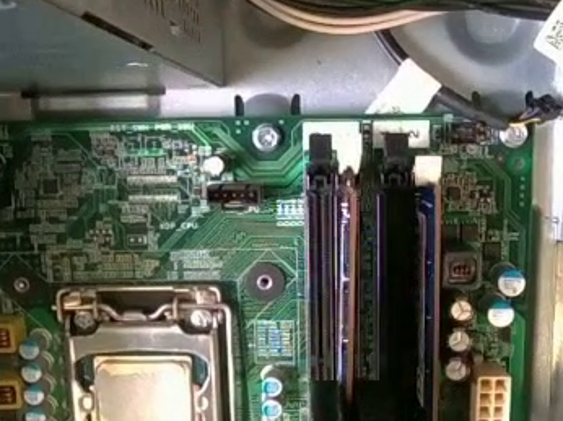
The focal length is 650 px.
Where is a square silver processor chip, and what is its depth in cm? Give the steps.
Position in the image: (144, 390)
Edges: (96, 405), (192, 405)
Size in pixels = 192 - 96 = 96 px
True size ≈ 3.0 cm
Depth = focal length * true size / size in pixels = 650 * 3.0 / 96 = 20.3 cm
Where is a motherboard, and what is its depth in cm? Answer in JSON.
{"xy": [28, 309], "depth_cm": 19.9}
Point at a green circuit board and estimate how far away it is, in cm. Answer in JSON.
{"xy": [87, 203], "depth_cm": 19.3}
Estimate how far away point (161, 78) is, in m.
0.16
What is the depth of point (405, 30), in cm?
19.2
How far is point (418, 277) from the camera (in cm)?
17.6
